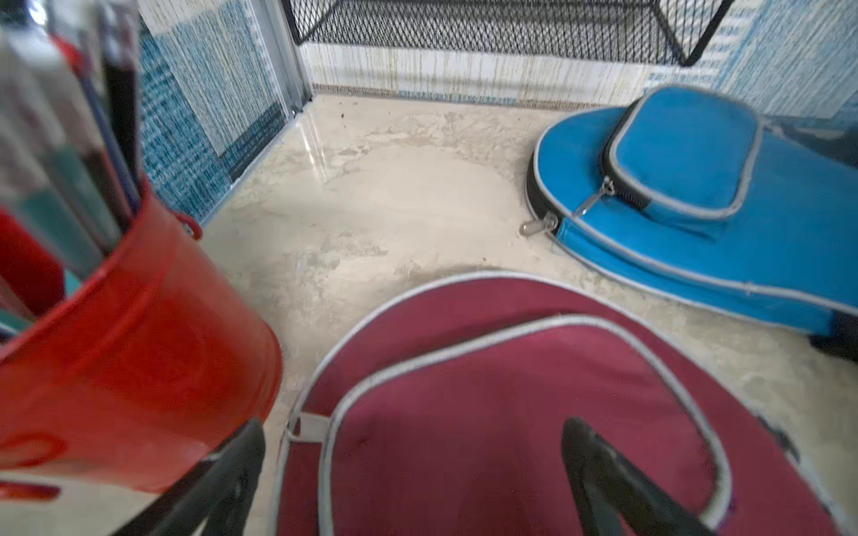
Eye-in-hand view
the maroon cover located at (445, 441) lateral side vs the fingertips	Right
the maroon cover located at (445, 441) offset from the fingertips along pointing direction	2 cm
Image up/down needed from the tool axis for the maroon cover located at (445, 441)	Down
